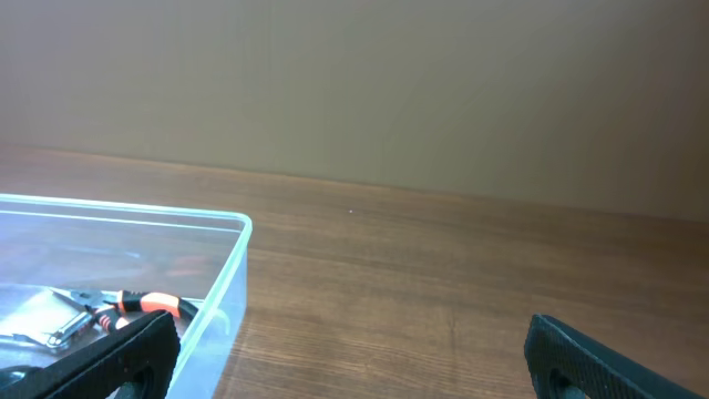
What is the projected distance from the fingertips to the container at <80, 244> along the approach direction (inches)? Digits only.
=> 8.6
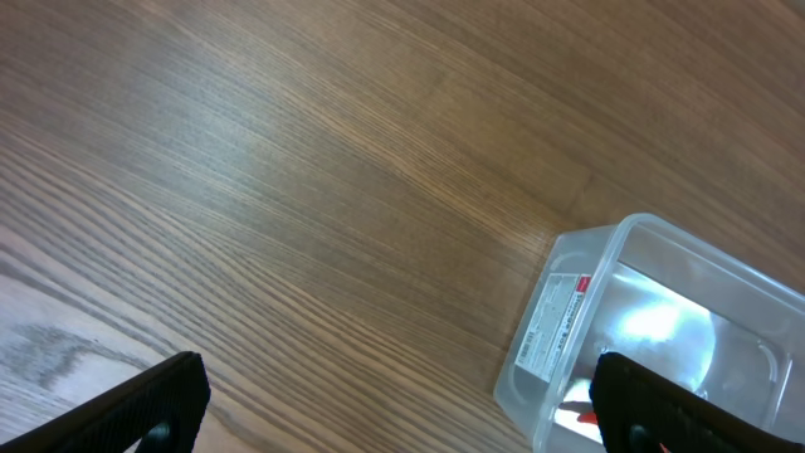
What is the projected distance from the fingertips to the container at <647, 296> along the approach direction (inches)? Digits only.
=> 9.6
